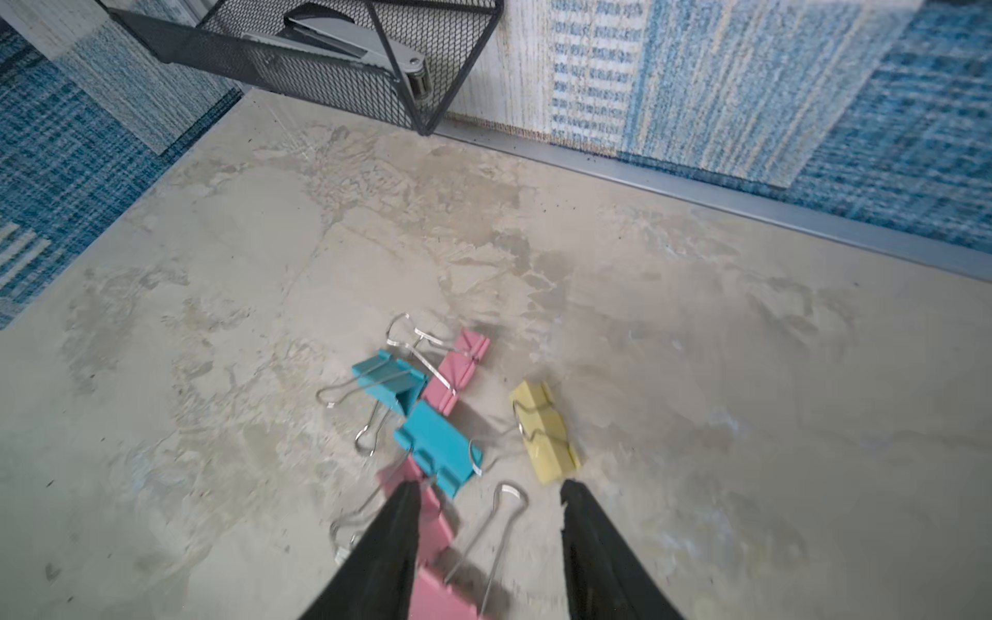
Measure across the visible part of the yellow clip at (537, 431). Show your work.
Actual span ≈ 2.6 cm
Edges: (523, 437), (563, 421)
Span in the image = √((563 - 523)² + (437 - 421)²) = 43 px
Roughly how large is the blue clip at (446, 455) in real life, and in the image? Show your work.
Actual span ≈ 5.1 cm
Edges: (408, 417), (469, 478)
Span in the image = √((469 - 408)² + (478 - 417)²) = 86 px
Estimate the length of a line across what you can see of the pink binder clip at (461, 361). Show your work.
Actual span ≈ 5.2 cm
Edges: (433, 407), (478, 334)
Span in the image = √((478 - 433)² + (407 - 334)²) = 86 px
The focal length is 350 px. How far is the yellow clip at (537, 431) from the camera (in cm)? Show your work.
Distance from the camera = focal length × actual span / span in the image = 350 × 2.6 / 43 = 21.2 cm
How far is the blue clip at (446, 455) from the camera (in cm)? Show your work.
Distance from the camera = focal length × actual span / span in the image = 350 × 5.1 / 86 = 20.8 cm
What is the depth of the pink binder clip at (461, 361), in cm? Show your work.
Distance from the camera = focal length × actual span / span in the image = 350 × 5.2 / 86 = 21.2 cm
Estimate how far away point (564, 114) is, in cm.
31.2
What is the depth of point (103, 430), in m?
0.272
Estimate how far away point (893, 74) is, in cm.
19.8
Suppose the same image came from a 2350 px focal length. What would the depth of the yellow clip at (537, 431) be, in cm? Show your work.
Distance from the camera = focal length × actual span / span in the image = 2350 × 2.6 / 43 = 142.1 cm
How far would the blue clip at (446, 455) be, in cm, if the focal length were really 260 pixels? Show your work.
Distance from the camera = focal length × actual span / span in the image = 260 × 5.1 / 86 = 15.4 cm
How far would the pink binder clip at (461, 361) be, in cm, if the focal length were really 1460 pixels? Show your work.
Distance from the camera = focal length × actual span / span in the image = 1460 × 5.2 / 86 = 88.3 cm
